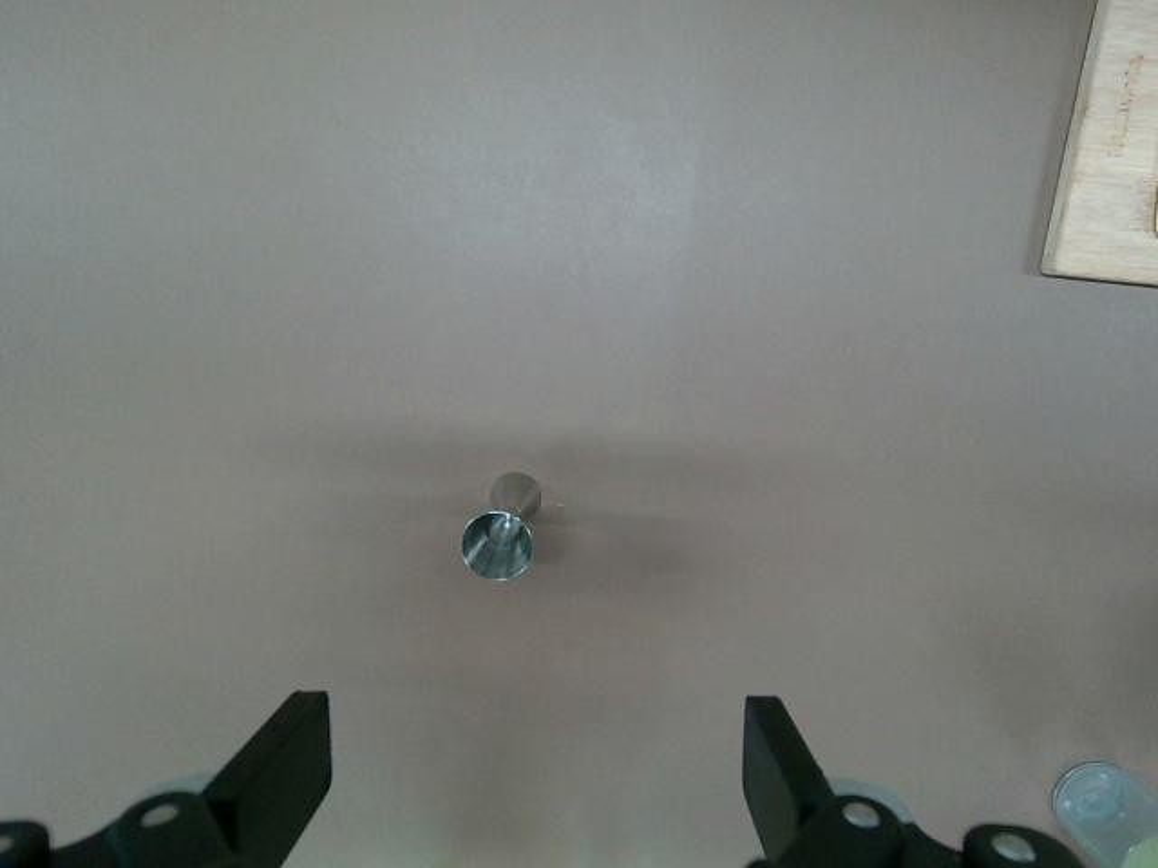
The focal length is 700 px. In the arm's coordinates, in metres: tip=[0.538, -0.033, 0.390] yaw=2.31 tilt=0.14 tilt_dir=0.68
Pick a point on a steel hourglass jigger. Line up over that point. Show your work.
Steel hourglass jigger: at (503, 532)
Where the gripper would land: (576, 405)
Gap right in the image ≈ -0.047 m
Gap up in the image ≈ -0.065 m
Image right, in the arm's axes = (cos(yaw), sin(yaw)) = (cos(2.31), sin(2.31)) = (-0.674, 0.739)
Image up, in the arm's axes = (-sin(yaw), cos(yaw)) = (-0.739, -0.674)
Move = gap right × image right + gap up × image up = -0.047 × (-0.674, 0.739) + (-0.065) × (-0.739, -0.674) = (0.080, 0.009) m
Goal = tip + move = (0.538, -0.033) + (0.080, 0.009) = (0.618, -0.024) m
Distance to move = √(0.080² + 0.009²) = 0.081 m
Lined up before moving (within 0.02 m)? 0.081 ≥ 0.02, so no
